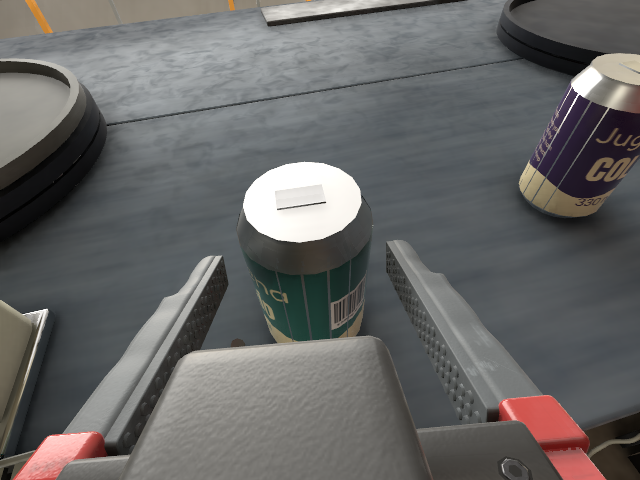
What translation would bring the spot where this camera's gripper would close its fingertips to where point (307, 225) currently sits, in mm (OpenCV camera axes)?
(2, -18, -29)

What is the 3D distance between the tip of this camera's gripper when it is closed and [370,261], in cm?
11.1

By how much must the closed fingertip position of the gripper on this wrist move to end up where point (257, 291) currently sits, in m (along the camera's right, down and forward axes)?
(-0.027, 0.016, 0.010)

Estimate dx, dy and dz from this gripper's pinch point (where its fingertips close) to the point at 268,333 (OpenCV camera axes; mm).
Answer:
(-29, 54, 63)

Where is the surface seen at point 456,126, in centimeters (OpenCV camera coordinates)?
(16.3, -13.5, 39.4)

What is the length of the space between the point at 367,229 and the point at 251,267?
0.06m

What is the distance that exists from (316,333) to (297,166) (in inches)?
3.57

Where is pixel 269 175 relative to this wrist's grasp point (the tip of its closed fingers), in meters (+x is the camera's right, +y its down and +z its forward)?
(-0.018, -0.043, -0.006)

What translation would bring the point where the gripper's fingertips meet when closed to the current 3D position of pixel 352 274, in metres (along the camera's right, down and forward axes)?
(0.022, 0.004, -0.014)

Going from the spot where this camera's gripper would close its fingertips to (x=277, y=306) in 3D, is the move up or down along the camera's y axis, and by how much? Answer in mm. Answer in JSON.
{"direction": "down", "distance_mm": 22}

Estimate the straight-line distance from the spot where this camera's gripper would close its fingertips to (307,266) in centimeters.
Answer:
2.9

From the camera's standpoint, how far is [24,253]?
29.0 centimetres

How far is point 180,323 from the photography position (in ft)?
0.37

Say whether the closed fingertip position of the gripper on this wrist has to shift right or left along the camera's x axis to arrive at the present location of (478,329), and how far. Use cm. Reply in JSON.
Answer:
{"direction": "right", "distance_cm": 5.4}

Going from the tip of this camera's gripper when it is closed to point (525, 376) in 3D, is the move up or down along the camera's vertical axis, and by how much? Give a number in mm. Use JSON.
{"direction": "down", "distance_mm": 21}

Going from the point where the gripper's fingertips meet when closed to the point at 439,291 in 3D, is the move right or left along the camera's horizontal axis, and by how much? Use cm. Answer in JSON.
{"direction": "right", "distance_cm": 4.9}

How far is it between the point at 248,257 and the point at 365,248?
0.05m

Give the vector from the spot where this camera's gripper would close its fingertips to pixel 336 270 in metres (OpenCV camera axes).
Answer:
(0.014, 0.001, -0.025)

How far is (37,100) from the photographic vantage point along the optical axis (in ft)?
1.30

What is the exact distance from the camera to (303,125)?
410mm
